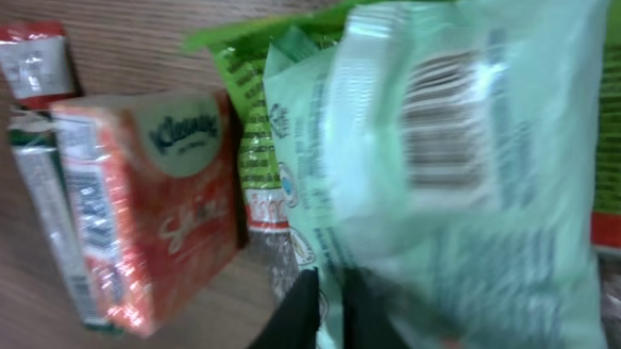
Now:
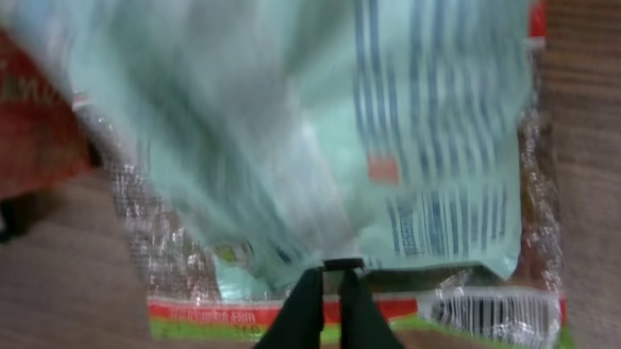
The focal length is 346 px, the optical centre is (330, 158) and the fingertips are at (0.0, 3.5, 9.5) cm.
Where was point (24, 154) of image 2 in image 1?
[206, 261]
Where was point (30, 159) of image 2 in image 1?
[209, 263]
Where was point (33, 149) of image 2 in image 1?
[211, 254]
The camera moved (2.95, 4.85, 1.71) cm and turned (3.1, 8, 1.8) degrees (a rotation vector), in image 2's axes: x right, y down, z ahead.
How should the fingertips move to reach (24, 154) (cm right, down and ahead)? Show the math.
In image 1: (206, 261)
Lens distortion: small
With the camera's turn undone = (206, 261) rotated by (-3.1, -8, -1.8) degrees = (149, 294)
Shift in y = 294 - 154 = 140 px
Pixels from centre = 294 - 158 = 136 px
Depth = (focal length * move down - pixels from centre * move ahead) / shift = (346 * 4.85 - 136 * 1.71) / 140 = (1678.1 - 232.56) / 140 = 1445.54 / 140 = 10.3 cm
Right of the camera = (x - centre x) * depth / focal length = (24 - 330) * 10.3 / 346 = -9.1 cm
Down from the camera = (y - centre y) * depth / focal length = (154 - 158) * 10.3 / 346 = -0.1 cm
From the fingertips = (right, down, depth) - fingertips = (-9.1, -0.1, 10.3) - (0.0, 3.5, 9.5) = (-9.1, -3.6, 0.8) cm
Between the fingers? no
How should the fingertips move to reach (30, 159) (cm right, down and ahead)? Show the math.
In image 1: (209, 263)
Lens distortion: small
With the camera's turn undone = (209, 263) rotated by (-3.1, -8, -1.8) degrees = (153, 296)
Shift in y = 296 - 159 = 137 px
Pixels from centre = 296 - 158 = 138 px
Depth = (focal length * move down - pixels from centre * move ahead) / shift = (346 * 4.85 - 138 * 1.71) / 137 = (1678.1 - 235.98) / 137 = 1442.12 / 137 = 10.5 cm
Right of the camera = (x - centre x) * depth / focal length = (30 - 330) * 10.5 / 346 = -9.1 cm
Down from the camera = (y - centre y) * depth / focal length = (159 - 158) * 10.5 / 346 = 0.0 cm
From the fingertips = (right, down, depth) - fingertips = (-9.1, 0.0, 10.5) - (0.0, 3.5, 9.5) = (-9.1, -3.5, 1.0) cm
Between the fingers? no
